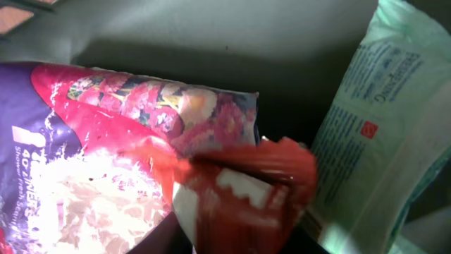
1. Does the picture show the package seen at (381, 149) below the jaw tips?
no
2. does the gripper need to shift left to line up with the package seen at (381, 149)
no
